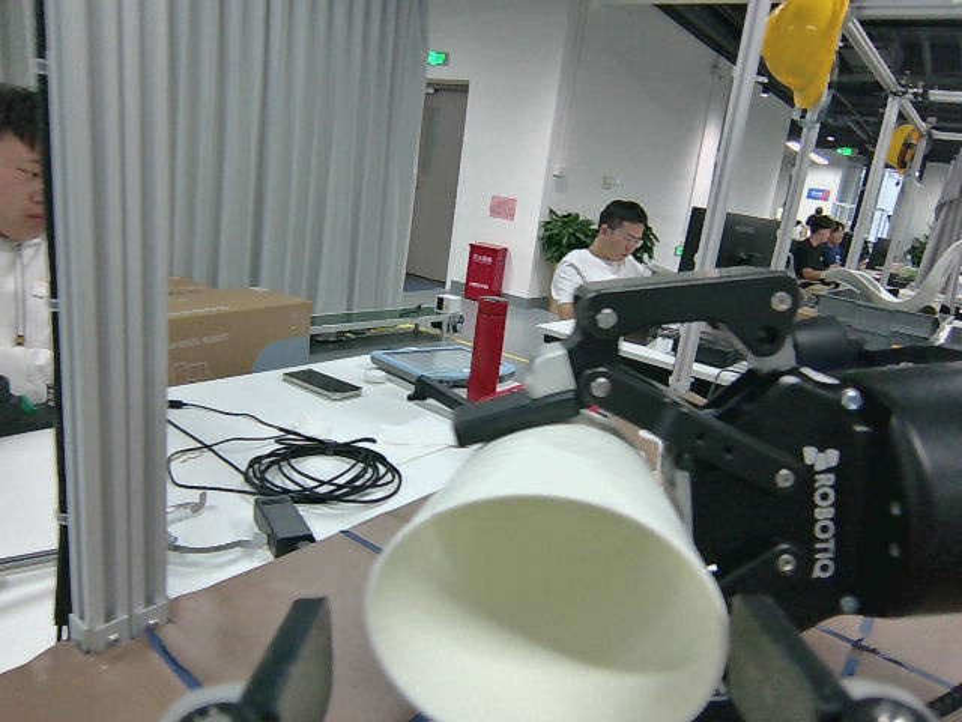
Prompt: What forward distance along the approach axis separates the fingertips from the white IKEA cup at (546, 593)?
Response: The approach depth from the fingertips to the white IKEA cup at (546, 593) is about 42 millimeters.

